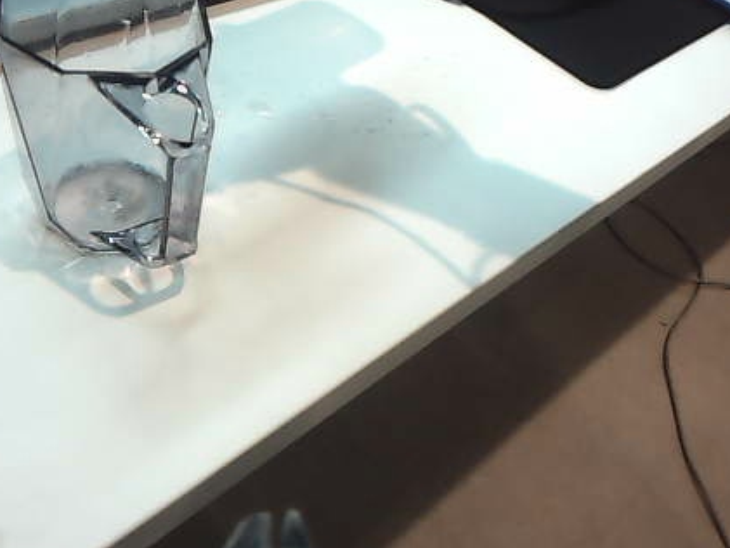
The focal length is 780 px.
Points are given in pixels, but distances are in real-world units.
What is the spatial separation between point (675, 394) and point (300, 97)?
1.132 m

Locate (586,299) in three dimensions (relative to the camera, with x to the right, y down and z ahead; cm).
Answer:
(41.5, 4.6, 148.5)

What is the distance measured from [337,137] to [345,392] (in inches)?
6.28

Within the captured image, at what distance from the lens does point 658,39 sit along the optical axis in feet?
1.898

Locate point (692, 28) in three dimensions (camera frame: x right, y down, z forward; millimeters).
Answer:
(251, -188, 601)

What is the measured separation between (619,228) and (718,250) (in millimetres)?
214

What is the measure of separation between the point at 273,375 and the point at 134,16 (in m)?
0.162

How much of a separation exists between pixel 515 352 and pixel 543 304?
0.137 metres

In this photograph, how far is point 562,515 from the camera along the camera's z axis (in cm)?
118.3

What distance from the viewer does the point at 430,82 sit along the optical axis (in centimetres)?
48.8

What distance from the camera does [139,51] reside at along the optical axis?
33.6cm

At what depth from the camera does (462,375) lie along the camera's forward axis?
130.7 centimetres

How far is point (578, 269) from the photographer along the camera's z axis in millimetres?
1530

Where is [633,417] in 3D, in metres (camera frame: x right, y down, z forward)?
(0.444, 0.236, 1.328)

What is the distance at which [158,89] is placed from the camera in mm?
274

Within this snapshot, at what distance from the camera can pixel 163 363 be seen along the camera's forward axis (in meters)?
0.319

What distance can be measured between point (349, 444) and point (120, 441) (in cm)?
91.0

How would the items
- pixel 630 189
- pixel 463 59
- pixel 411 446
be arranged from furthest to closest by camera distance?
pixel 411 446 → pixel 463 59 → pixel 630 189

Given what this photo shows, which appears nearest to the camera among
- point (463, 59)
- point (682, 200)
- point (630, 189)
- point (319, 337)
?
point (319, 337)

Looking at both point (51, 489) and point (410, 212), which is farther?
point (410, 212)

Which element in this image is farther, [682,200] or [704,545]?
[682,200]

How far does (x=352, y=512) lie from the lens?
3.665 ft

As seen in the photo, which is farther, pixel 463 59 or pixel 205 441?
pixel 463 59
